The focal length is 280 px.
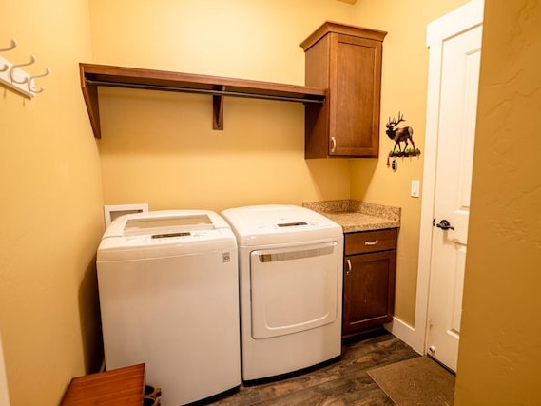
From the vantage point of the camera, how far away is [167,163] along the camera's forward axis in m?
2.11

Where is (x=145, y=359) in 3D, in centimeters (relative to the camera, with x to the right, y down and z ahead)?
(-64, 80, 146)

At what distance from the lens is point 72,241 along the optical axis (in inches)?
52.7

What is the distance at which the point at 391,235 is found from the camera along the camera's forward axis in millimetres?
2164

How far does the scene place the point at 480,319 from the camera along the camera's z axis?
0.64 meters

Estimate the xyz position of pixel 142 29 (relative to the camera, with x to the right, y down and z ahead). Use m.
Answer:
(-0.89, -1.20, 1.97)

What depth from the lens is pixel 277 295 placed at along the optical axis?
170cm

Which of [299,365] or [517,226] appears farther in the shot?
[299,365]

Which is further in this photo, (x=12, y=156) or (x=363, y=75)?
(x=363, y=75)

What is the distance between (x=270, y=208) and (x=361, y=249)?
2.41ft

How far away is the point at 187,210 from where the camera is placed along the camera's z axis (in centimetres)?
206

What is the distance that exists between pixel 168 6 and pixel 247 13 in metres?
0.58

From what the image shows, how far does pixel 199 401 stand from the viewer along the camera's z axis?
160cm

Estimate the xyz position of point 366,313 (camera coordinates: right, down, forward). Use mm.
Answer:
(730, 837, 2155)

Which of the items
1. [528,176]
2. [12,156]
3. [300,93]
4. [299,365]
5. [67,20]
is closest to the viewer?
[528,176]

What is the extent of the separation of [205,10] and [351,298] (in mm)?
2366

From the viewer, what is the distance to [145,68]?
1894 millimetres

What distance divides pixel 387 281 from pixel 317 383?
92 cm

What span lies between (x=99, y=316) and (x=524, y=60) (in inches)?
89.2

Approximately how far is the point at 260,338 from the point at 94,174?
1431 mm

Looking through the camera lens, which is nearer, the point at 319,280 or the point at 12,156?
the point at 12,156

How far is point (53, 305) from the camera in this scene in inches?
42.6

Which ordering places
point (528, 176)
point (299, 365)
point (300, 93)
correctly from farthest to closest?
1. point (300, 93)
2. point (299, 365)
3. point (528, 176)
